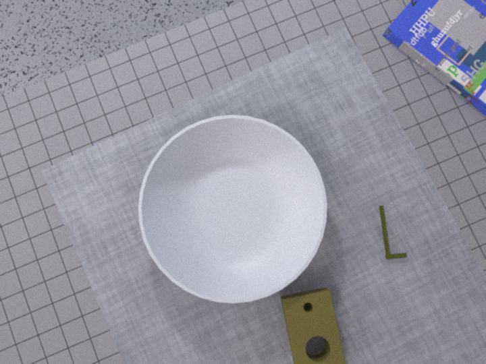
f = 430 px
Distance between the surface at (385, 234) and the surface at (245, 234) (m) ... 0.138
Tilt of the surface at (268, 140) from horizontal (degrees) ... 47
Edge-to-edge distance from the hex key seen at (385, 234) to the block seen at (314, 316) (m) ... 0.066
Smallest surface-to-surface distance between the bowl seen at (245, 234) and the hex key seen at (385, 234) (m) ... 0.068
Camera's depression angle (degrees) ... 82
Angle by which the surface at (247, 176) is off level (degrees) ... 0
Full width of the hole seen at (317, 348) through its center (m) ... 0.023
